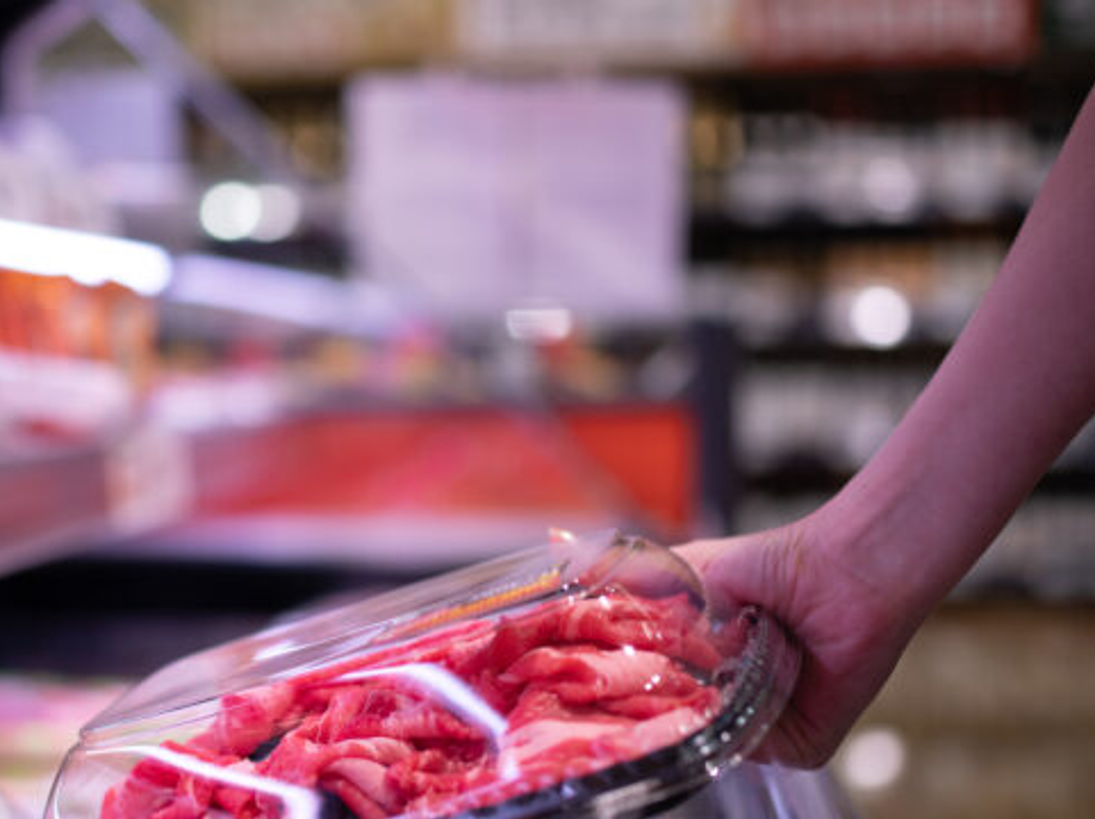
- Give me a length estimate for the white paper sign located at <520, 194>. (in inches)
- 20.8 inches
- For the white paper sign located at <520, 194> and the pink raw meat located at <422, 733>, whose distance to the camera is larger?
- the white paper sign
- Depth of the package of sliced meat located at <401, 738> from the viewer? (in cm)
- 71.7 centimeters
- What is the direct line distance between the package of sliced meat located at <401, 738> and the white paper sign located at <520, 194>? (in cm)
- 278.3 centimeters
